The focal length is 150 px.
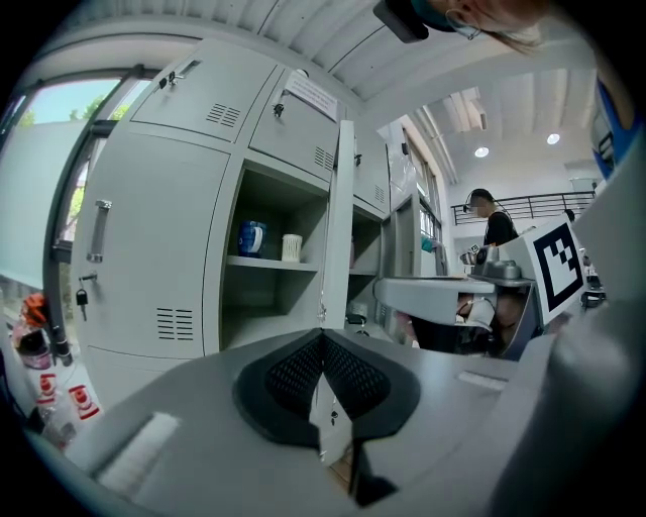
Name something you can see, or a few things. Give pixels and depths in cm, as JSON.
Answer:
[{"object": "blue mug", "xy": [251, 238], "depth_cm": 34.5}, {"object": "grey locker door", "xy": [343, 218], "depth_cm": 16.6}, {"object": "white cup", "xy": [292, 246], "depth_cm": 42.6}]

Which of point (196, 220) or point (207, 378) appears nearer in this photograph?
point (207, 378)

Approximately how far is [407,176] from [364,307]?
2.893ft

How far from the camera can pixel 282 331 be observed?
43.4 centimetres

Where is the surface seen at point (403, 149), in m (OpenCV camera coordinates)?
(1.273, -1.706, 1.979)

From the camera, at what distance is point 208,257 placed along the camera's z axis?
9.42 inches

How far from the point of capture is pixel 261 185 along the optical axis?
382mm

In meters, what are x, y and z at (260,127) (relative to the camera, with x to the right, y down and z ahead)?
(-0.152, -0.314, 0.290)

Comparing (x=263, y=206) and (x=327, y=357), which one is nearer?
(x=327, y=357)

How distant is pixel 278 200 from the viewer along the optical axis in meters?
0.497

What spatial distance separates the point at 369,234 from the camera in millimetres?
698

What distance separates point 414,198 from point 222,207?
454 mm

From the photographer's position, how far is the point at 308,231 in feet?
1.675

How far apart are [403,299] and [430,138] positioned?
586.5 cm

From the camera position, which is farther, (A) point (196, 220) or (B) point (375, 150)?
(B) point (375, 150)

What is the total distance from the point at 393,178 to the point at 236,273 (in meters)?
0.903

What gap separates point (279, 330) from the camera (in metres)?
0.437

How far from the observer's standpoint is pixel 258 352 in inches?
2.59
